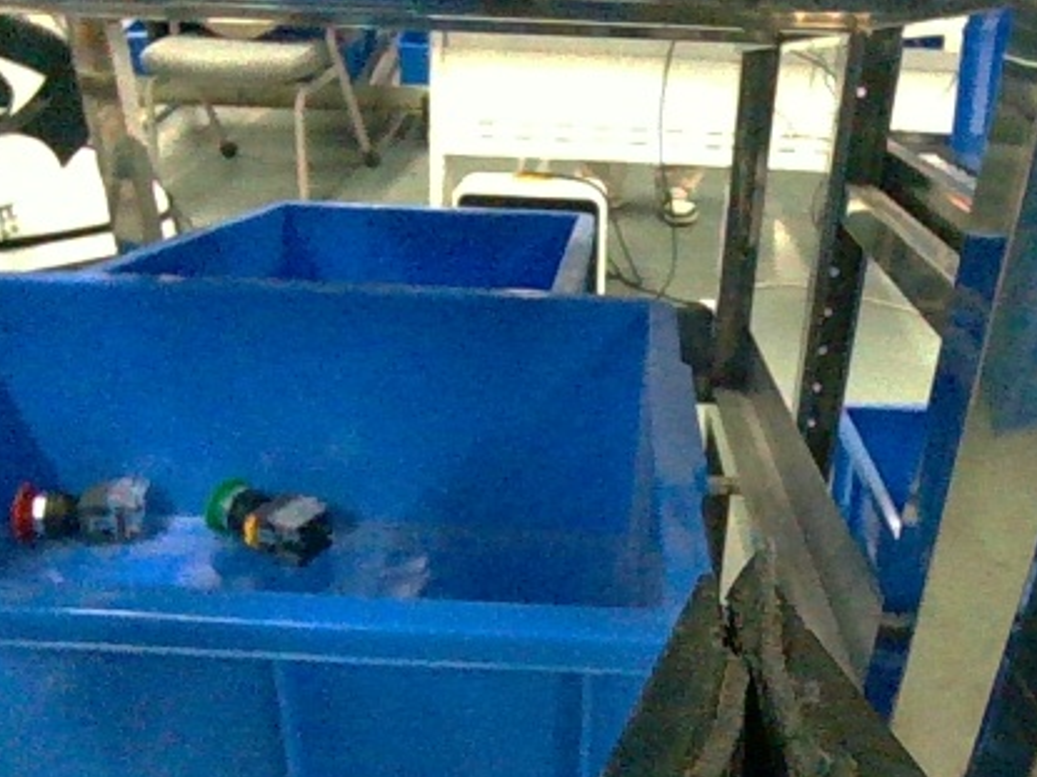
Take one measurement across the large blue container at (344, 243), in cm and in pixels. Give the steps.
True size ≈ 35.9 cm
Opposite edges: (177, 237), (591, 252)
Apparent size = √((591 - 177)² + (252 - 237)²) = 414 px
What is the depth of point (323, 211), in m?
1.103
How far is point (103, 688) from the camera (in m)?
0.326
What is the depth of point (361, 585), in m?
0.623
